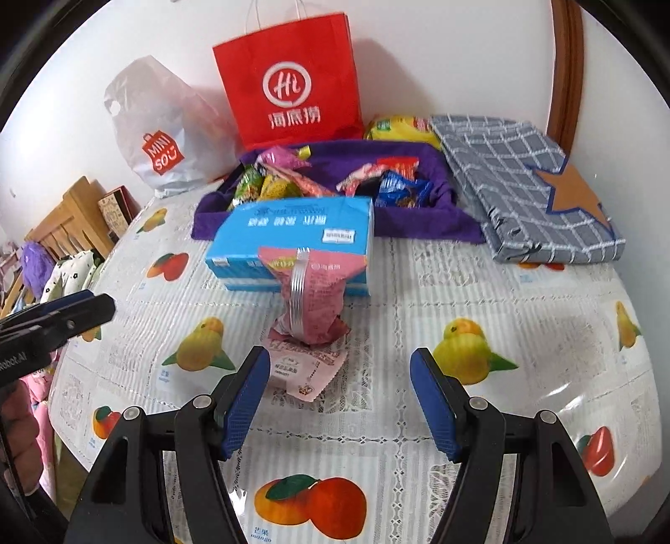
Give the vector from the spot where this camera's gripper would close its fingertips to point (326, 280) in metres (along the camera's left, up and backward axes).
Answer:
(0.010, 0.039, -0.047)

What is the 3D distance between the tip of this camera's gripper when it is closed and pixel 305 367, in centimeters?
6.5

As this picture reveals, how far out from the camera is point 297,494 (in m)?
0.140

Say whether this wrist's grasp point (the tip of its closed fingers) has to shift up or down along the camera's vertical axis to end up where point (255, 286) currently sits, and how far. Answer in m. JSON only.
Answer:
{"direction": "up", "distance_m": 0.035}

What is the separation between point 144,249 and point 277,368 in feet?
1.196

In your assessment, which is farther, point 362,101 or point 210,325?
point 362,101

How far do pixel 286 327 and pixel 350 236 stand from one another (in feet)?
0.294

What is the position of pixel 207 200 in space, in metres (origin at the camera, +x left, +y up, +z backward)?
(0.196, 0.125, -0.332)

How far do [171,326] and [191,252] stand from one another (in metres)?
0.119

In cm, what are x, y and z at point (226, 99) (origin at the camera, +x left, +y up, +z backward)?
(25.5, 41.6, -42.5)

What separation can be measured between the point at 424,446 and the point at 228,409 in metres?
0.149

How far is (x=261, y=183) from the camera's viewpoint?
0.323 metres

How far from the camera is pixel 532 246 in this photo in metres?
0.214

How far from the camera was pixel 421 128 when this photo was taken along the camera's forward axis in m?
0.398

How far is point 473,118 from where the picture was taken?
372mm

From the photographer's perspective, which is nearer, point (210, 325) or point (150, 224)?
point (210, 325)

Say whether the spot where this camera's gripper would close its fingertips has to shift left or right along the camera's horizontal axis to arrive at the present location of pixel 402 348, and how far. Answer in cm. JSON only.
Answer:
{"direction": "right", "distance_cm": 5.0}

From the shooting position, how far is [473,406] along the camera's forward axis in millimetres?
68

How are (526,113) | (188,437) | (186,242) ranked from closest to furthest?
(188,437)
(186,242)
(526,113)

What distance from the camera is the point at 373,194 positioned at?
1.018 ft

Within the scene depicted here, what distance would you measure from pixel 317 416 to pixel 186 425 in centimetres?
13.5

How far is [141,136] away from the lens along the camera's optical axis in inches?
12.90

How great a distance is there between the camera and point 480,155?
1.117ft

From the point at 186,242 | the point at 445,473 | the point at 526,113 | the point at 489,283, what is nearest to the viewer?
the point at 445,473

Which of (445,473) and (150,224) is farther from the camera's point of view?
(150,224)

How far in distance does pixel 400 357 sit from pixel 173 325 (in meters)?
0.244

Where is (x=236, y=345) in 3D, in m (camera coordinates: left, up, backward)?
(0.097, -0.057, -0.225)
